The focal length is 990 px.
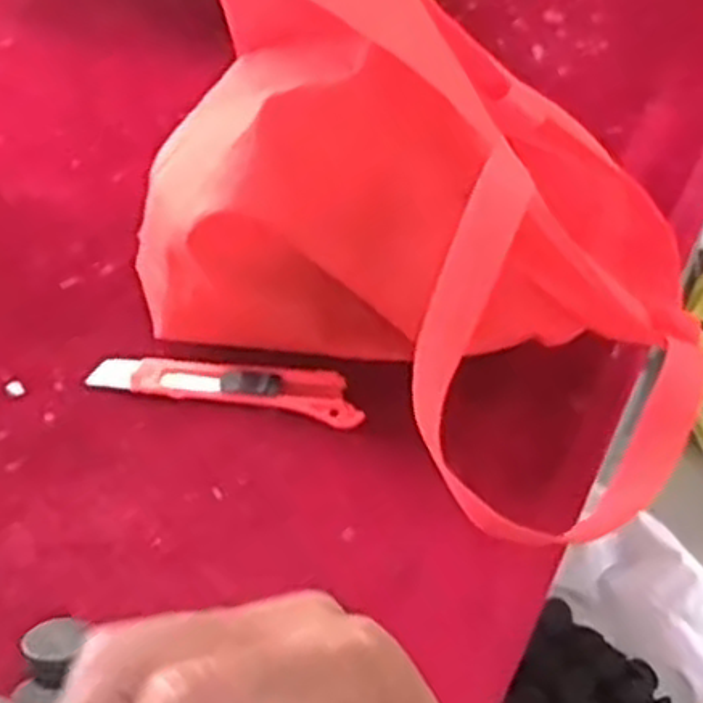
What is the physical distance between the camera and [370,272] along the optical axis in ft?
1.778

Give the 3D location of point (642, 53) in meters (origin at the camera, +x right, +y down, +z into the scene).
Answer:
(0.237, -0.243, 0.788)

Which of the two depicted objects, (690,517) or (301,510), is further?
(690,517)

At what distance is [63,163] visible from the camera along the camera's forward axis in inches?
27.85

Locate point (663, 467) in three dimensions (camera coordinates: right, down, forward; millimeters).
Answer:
(145, 54, 447)

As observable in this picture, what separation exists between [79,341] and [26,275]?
7.0 centimetres

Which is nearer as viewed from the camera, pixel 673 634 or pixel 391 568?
pixel 391 568

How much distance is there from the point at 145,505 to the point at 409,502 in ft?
0.480

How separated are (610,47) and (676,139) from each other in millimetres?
127

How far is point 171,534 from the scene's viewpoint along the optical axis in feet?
1.794

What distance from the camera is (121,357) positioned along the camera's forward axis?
60.0 centimetres

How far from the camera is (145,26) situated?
2.609ft

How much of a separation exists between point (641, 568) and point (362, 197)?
0.387m

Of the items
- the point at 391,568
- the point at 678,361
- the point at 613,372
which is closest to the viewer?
the point at 678,361

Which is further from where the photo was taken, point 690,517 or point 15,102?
point 690,517

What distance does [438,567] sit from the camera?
51.9 cm

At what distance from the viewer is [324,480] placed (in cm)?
55.9

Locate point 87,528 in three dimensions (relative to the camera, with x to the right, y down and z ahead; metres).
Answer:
(-0.142, 0.096, 0.549)

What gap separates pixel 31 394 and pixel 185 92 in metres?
0.273

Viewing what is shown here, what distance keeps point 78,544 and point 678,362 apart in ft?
1.076

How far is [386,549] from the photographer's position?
1.744 feet

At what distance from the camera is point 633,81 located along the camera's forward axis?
2.515 feet

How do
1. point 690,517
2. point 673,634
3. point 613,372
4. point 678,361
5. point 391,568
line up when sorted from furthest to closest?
point 690,517 > point 673,634 > point 613,372 > point 391,568 > point 678,361
